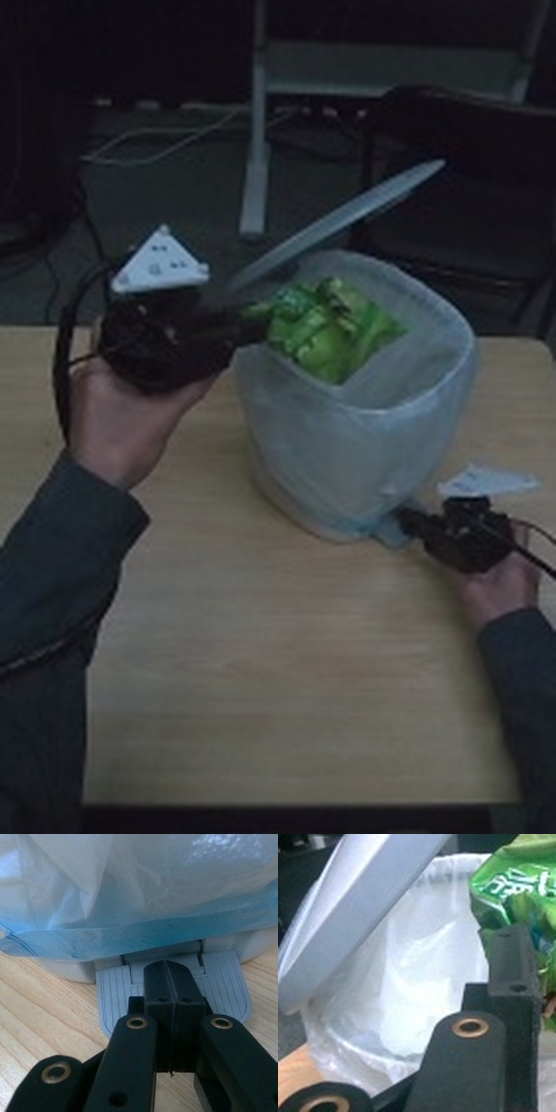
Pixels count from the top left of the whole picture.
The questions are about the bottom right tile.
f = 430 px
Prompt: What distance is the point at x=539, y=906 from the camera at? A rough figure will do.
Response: Approximately 10 centimeters.

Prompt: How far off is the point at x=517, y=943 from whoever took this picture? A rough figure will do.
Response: About 9 centimeters.

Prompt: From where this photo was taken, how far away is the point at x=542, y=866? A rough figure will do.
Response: Looks like 12 centimeters.

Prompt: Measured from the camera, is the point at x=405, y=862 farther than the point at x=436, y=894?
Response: nope

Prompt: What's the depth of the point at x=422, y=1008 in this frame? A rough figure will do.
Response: About 32 centimeters.

